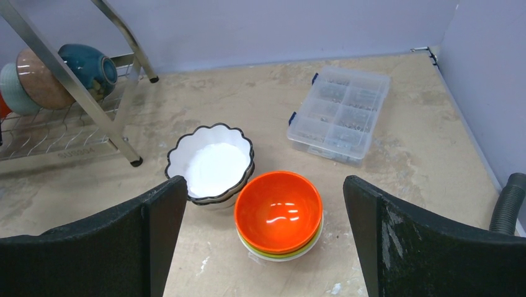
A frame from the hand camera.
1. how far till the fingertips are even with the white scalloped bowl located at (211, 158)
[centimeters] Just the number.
20.3
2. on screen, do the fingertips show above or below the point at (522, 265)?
above
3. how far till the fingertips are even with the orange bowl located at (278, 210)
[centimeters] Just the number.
9.1
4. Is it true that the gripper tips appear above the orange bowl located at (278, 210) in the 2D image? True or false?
true
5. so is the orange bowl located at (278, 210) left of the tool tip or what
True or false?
false
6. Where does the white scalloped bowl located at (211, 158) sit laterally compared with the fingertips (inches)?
left: 3.8
